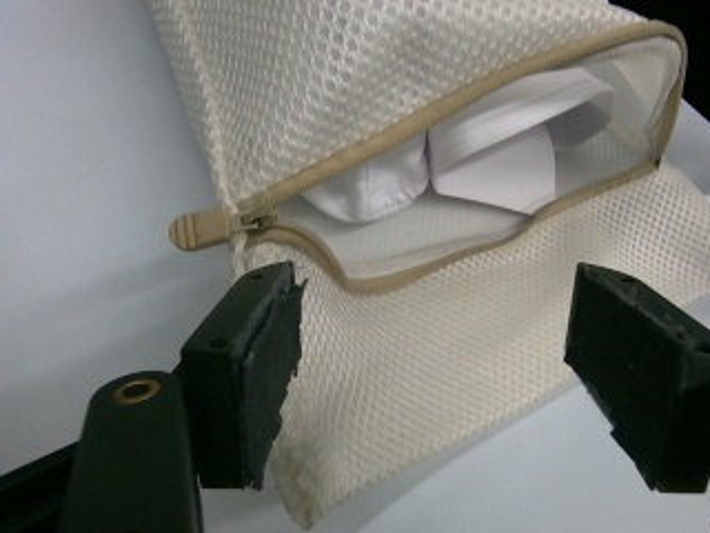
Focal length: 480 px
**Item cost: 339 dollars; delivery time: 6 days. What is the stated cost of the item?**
339 dollars.

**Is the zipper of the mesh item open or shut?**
The zipper is open.

**Does the bag @ 478,334 lie beyond 30 cm of the camera?**
nope

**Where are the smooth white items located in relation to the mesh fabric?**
Inside the mesh bag.

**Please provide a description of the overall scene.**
A cream mesh pouch with tan trim lies on a pale surface, with some plain white items visible within it. Two dark gripper jaws with rough inner edges extend into the view from the lower left and the right.

